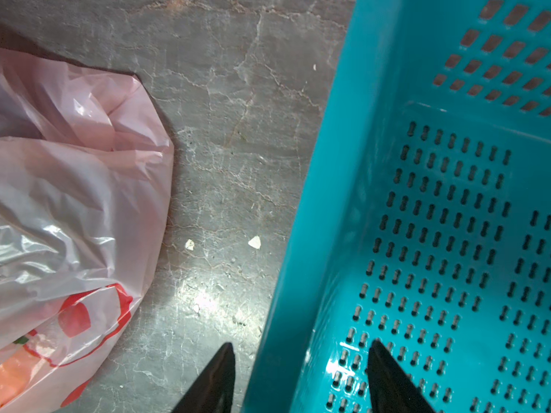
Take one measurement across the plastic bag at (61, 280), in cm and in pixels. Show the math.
True size ~ 22.2 cm
Edges: (61, 62), (61, 406)
Apparent size = 406 - 62 = 344 px
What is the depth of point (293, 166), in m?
0.174
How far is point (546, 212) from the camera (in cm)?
14.9
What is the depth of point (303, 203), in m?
0.076
